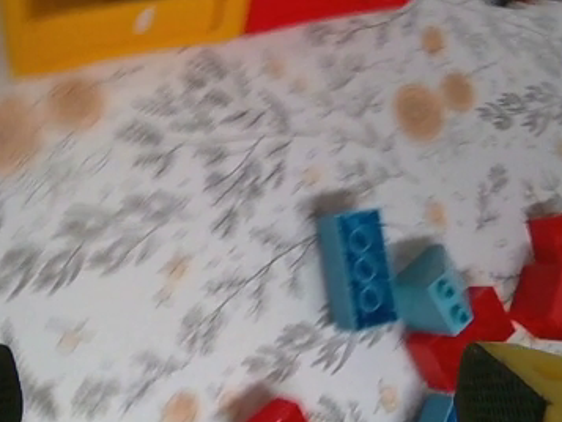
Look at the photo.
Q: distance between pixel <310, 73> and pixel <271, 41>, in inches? Straight-line distance, pixel <310, 73> to pixel <271, 41>: 1.2in.
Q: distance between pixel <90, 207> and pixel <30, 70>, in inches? Straight-line distance, pixel <90, 207> to pixel <30, 70>: 2.9in.
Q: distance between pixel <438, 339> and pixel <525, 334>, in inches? Straight-line distance, pixel <438, 339> to pixel <525, 334>: 3.8in.
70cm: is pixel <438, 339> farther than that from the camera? no
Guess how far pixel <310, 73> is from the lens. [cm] Pixel <310, 73> sits 36.9cm from the camera.
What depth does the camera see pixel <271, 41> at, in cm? In camera coordinates, pixel <271, 41> has a depth of 35.8cm.
